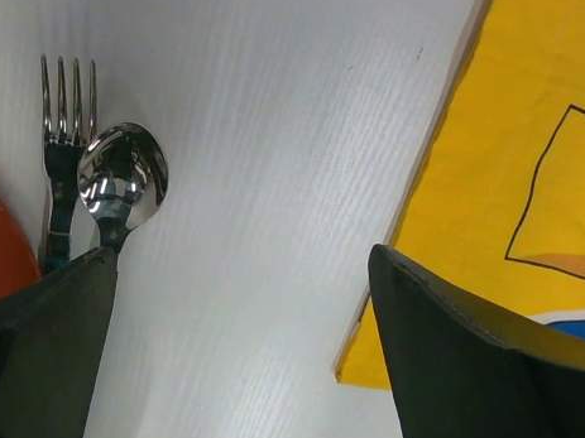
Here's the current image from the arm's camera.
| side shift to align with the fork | left 83 mm |
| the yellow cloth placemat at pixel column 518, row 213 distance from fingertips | 197 mm |
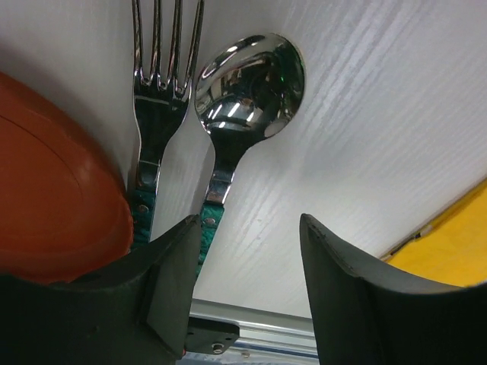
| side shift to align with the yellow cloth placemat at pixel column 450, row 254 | right 145 mm |
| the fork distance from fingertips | 70 mm |
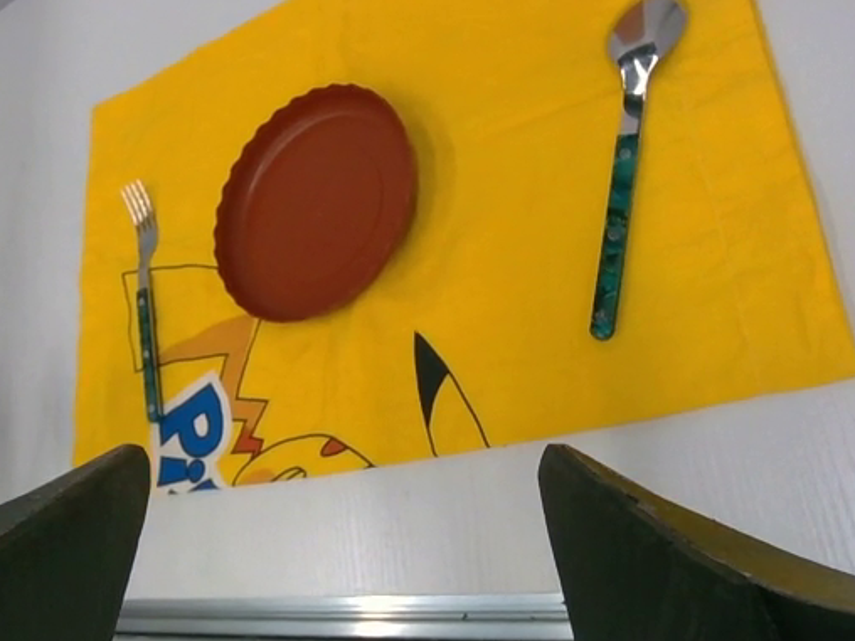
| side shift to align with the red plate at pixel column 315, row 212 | left 26 mm |
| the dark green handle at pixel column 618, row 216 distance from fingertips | 270 mm |
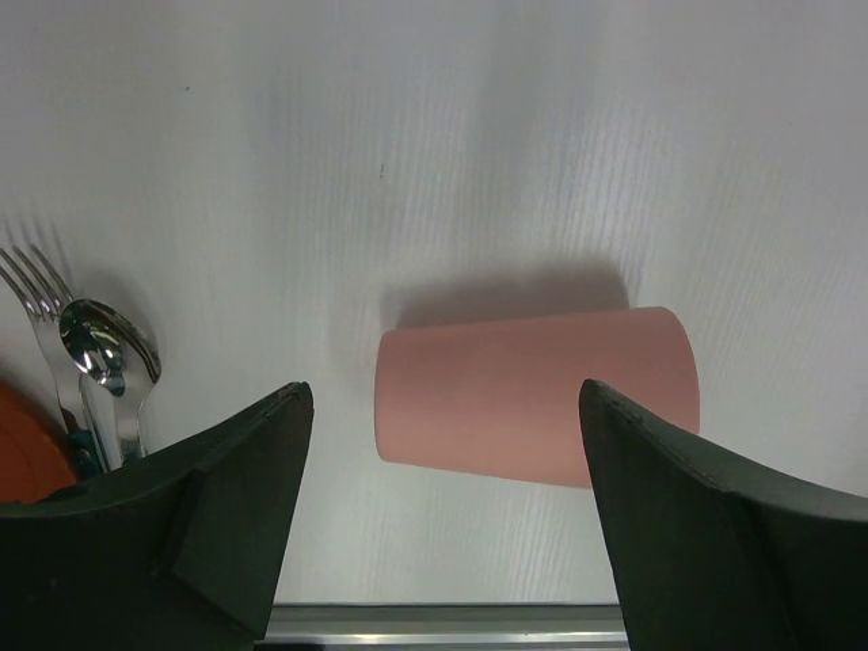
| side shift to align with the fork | left 189 mm |
